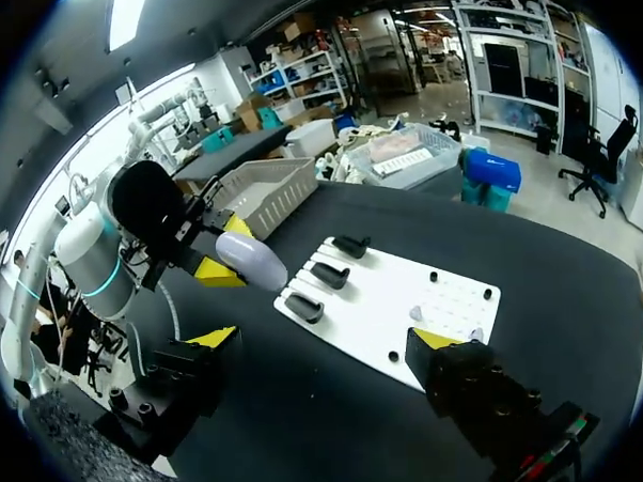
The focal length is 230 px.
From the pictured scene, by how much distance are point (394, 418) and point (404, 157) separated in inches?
31.77

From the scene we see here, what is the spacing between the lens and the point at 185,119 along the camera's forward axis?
1.544 meters

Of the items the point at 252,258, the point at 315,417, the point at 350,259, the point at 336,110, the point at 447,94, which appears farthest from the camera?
the point at 447,94

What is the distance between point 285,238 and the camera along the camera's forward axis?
1.526 feet

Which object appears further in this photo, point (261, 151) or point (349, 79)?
point (349, 79)

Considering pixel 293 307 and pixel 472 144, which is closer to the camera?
pixel 293 307

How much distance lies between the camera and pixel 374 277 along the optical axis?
0.315m

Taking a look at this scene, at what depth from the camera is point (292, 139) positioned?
1.660 meters

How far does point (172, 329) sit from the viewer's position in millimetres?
382

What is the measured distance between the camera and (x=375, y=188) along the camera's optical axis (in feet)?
1.611

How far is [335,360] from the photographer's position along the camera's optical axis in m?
0.253

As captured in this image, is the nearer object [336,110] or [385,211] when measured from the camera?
[385,211]

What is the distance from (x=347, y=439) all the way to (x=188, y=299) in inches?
16.83

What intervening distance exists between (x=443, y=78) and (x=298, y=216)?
644.9 centimetres

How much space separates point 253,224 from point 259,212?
29mm

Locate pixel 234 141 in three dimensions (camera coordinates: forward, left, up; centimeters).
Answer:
(180.7, 79.3, 91.0)

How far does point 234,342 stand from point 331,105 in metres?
3.645

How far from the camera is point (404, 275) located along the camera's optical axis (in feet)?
0.983

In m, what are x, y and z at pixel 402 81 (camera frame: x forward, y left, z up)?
(4.034, -1.843, 3.721)

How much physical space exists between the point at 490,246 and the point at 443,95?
17.056ft

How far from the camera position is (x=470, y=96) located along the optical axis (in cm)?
213.2

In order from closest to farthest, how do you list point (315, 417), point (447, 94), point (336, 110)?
point (315, 417)
point (336, 110)
point (447, 94)

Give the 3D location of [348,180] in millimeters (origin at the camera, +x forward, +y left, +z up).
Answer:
(949, -117, 265)
